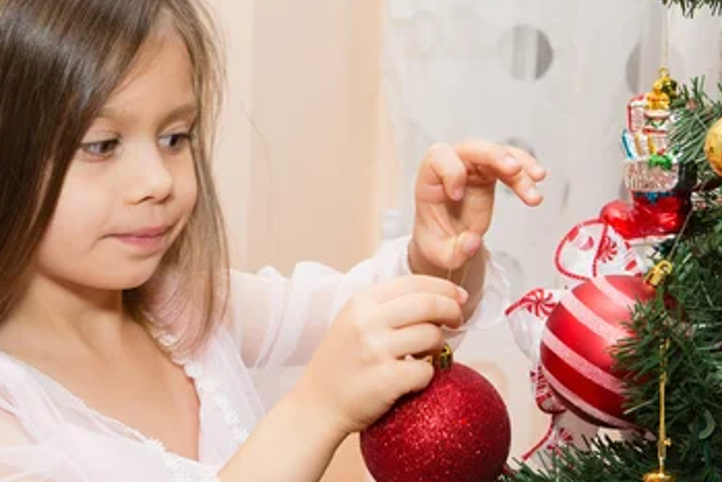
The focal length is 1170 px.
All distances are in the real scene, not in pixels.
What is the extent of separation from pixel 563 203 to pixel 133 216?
85cm

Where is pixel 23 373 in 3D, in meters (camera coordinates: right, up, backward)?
(-0.27, -0.11, -0.93)

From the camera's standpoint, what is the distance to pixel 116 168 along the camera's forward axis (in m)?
0.92

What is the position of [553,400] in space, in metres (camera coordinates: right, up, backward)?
(0.14, -0.12, -0.85)

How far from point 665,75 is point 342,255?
1214 mm

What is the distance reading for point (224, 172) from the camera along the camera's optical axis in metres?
1.71

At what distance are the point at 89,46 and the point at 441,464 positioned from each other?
442 millimetres

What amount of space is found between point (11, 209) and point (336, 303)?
1.29 ft

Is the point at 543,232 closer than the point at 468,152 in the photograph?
No

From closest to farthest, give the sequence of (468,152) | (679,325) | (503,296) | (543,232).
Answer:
(679,325) < (468,152) < (503,296) < (543,232)

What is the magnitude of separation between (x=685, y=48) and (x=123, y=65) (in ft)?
2.56

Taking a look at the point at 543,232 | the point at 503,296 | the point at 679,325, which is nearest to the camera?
the point at 679,325

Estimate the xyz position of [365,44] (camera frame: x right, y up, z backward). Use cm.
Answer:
(1, 32, -192)

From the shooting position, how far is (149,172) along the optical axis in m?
0.91

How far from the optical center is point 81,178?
0.91 meters

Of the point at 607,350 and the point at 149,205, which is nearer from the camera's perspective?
the point at 607,350

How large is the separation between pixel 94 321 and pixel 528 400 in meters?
0.83

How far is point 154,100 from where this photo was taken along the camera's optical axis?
0.93m

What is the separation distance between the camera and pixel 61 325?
3.36ft

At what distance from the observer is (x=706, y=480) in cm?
72

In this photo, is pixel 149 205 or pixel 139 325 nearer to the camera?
pixel 149 205

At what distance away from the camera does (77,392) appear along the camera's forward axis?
1.00 m

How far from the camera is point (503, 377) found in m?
1.72
